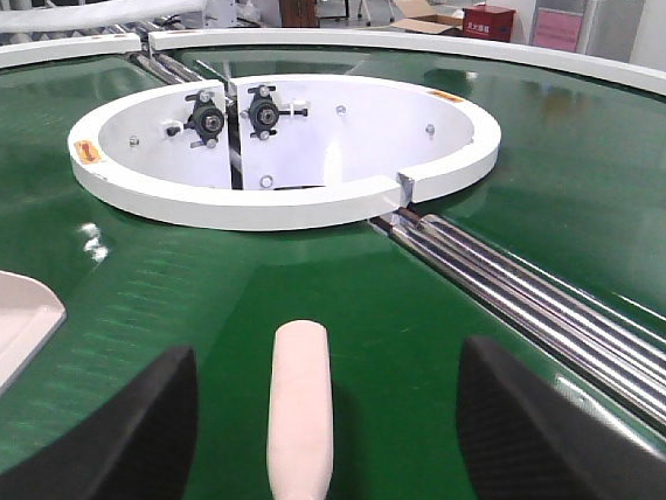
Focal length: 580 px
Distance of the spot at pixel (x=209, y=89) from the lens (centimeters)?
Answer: Depth: 105.3 cm.
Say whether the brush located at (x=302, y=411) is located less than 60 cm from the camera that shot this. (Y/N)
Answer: Y
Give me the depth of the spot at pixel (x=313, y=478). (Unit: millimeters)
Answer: Estimated at 303 mm.
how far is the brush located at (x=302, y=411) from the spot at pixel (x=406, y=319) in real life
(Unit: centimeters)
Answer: About 19.9 cm apart.
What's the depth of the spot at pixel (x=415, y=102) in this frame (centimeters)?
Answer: Somewhere near 106.4 cm.
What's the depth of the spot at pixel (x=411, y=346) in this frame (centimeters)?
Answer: It's 49.2 cm away.
